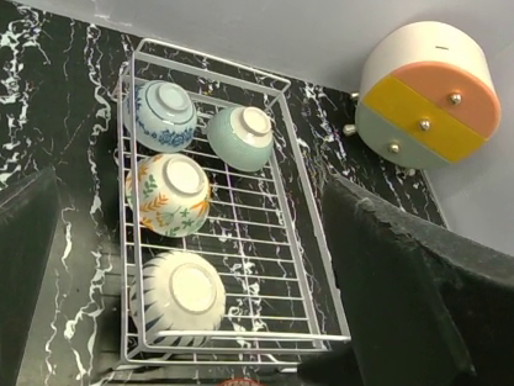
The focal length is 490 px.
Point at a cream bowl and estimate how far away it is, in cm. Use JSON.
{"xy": [183, 285], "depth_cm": 51.9}
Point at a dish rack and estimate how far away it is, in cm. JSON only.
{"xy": [248, 238], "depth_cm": 72.1}
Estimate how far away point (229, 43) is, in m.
0.946
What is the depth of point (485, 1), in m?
0.919
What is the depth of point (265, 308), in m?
0.661
